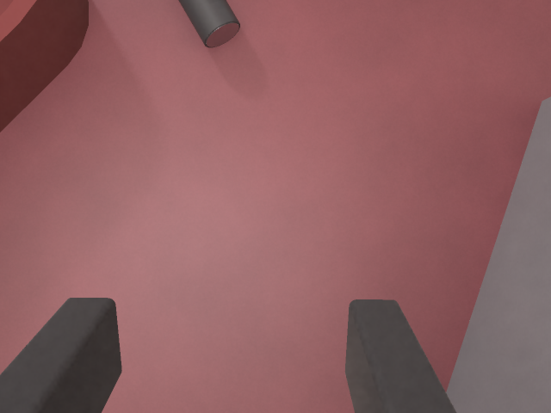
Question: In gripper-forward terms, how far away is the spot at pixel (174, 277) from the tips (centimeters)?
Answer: 7.8

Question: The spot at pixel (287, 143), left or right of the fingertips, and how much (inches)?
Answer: right: 0.7

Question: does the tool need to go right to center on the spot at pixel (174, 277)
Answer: no

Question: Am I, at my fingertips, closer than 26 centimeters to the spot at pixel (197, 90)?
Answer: yes

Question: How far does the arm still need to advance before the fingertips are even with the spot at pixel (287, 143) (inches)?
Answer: 3.9

